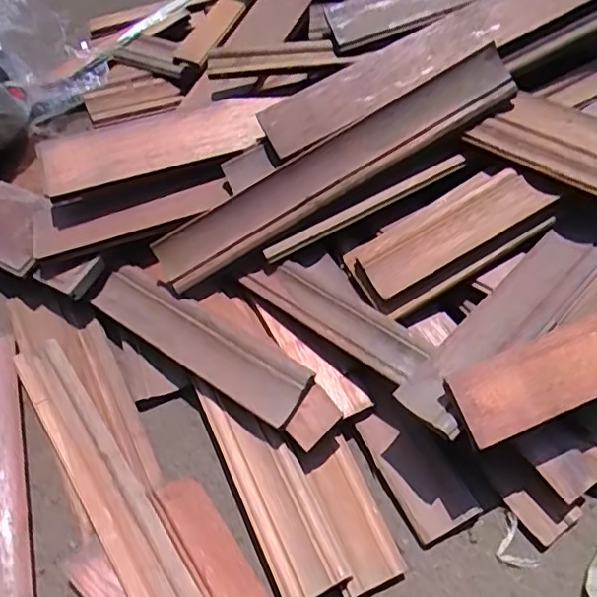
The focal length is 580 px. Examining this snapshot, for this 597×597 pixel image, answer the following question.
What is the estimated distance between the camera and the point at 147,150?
0.65 m

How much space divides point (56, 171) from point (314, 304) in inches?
12.56

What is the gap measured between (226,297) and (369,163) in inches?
8.35

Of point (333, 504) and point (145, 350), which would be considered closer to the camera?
point (333, 504)

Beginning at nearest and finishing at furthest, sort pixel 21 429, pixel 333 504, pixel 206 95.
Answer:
pixel 333 504
pixel 21 429
pixel 206 95

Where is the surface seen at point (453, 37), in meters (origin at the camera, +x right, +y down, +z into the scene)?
(0.169, -0.283, 0.633)

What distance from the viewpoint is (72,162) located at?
63.5cm

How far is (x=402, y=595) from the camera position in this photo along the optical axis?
1.711 ft

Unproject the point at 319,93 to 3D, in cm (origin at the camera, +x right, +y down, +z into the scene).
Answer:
(2.3, -21.8, 61.8)

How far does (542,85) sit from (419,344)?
341 millimetres

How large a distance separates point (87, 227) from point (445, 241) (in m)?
0.39

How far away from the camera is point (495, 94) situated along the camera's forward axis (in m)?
0.62

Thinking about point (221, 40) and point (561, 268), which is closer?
point (561, 268)

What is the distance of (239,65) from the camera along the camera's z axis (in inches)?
26.35

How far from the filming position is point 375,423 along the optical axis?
1.912 feet

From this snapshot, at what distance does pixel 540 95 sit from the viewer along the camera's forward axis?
2.149 feet

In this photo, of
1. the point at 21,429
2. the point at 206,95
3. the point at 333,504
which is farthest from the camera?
the point at 206,95

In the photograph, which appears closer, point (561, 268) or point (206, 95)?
point (561, 268)

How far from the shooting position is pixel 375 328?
57.5cm

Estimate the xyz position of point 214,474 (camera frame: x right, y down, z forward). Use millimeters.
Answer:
(-85, 178, 589)

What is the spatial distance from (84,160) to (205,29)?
9.68 inches

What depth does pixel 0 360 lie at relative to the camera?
0.64 metres

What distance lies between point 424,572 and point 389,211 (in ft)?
1.19
